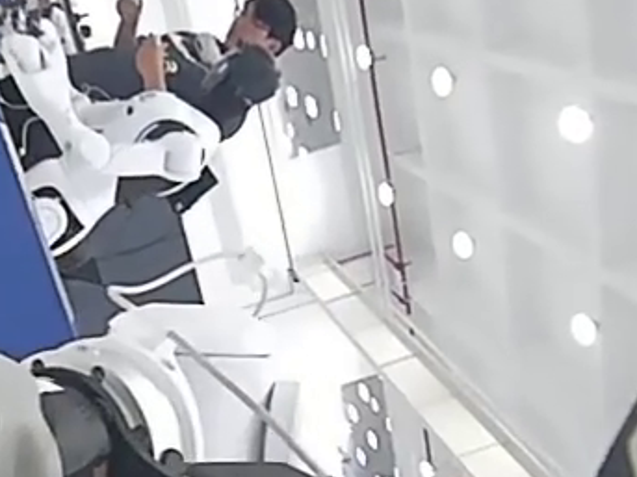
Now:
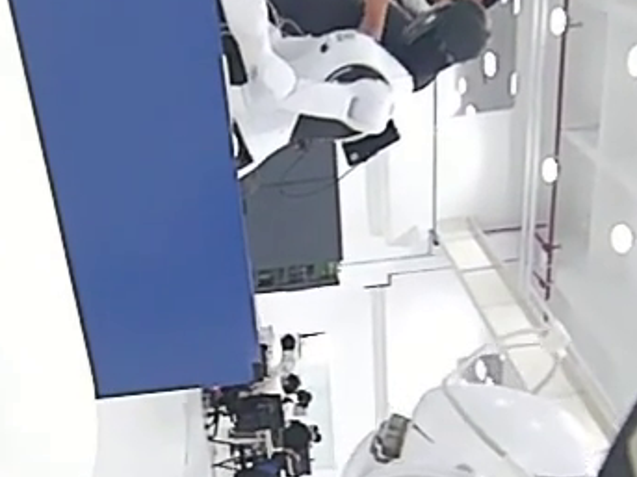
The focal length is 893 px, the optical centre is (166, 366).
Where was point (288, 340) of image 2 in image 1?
hidden
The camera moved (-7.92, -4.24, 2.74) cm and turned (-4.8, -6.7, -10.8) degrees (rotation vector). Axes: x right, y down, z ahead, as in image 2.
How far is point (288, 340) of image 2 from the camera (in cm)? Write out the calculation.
Match in image 1: hidden, so can't triangulate
Estimated depth: about 649.8 cm
